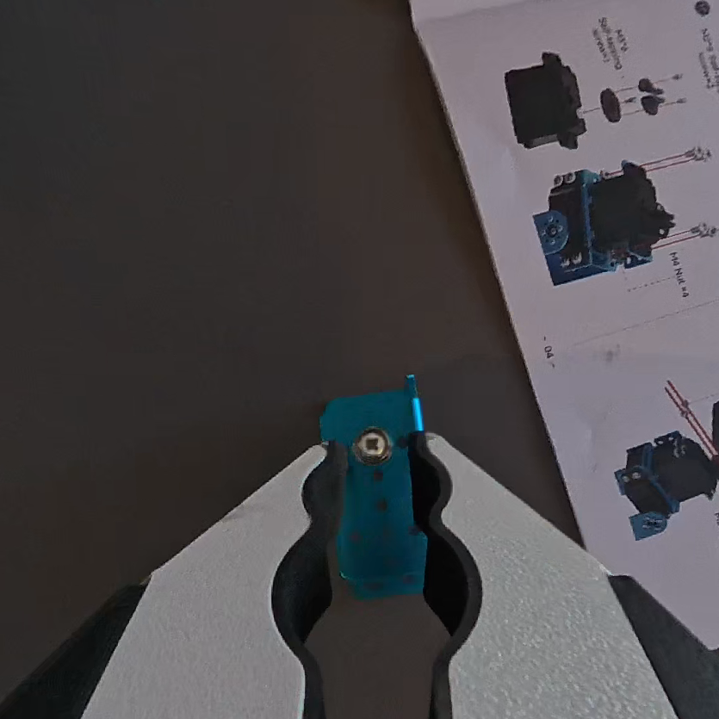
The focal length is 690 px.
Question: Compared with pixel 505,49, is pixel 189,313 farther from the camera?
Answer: no

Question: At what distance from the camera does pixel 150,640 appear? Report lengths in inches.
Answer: It's 3.2 inches away.

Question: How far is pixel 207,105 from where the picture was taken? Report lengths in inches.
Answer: 8.6 inches, roughly.

